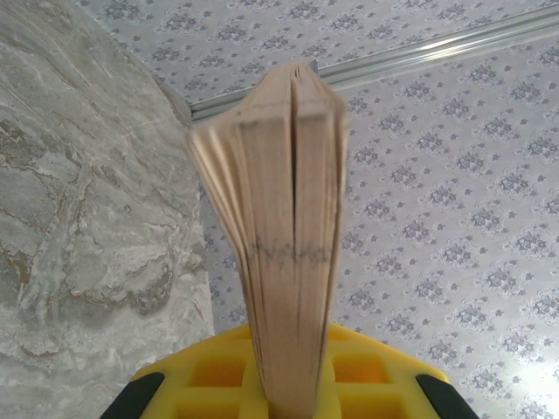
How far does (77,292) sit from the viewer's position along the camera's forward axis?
0.392 metres

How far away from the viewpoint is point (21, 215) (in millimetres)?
345

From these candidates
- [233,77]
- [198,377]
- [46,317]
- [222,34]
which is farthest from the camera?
[233,77]

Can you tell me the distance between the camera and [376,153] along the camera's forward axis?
691mm

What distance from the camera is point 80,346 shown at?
0.381m

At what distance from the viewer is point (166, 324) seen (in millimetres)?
544

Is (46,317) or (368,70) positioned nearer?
(46,317)

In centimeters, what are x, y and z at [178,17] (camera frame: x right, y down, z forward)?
(-15.4, -29.8, 52.7)

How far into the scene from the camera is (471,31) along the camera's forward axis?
0.658 meters

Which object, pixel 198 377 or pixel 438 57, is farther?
pixel 438 57

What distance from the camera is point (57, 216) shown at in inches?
15.19

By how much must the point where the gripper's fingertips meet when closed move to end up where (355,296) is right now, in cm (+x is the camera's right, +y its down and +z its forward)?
(14.7, 13.2, 56.4)

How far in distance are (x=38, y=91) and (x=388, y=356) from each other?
45.1 centimetres

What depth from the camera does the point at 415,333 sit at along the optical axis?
0.621m

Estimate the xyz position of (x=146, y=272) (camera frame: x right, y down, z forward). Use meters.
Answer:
(-0.198, 0.095, 0.516)

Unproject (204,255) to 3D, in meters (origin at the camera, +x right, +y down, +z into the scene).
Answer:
(-0.152, 0.096, 0.718)

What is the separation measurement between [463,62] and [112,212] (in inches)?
27.18

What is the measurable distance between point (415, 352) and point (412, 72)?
21.45 inches

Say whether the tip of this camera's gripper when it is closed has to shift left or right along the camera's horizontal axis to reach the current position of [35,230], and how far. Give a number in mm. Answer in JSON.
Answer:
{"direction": "left", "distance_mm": 257}

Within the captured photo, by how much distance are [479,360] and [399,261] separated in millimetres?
211

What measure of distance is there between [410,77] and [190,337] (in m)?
0.660

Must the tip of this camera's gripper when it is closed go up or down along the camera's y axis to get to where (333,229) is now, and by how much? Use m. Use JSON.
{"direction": "up", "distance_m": 0.032}

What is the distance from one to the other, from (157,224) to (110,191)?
11.4 centimetres

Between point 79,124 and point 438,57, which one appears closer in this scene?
point 79,124

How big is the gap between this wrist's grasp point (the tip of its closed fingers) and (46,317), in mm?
360

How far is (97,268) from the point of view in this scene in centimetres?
42.7

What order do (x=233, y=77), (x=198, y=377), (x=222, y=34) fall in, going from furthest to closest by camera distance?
(x=233, y=77), (x=222, y=34), (x=198, y=377)
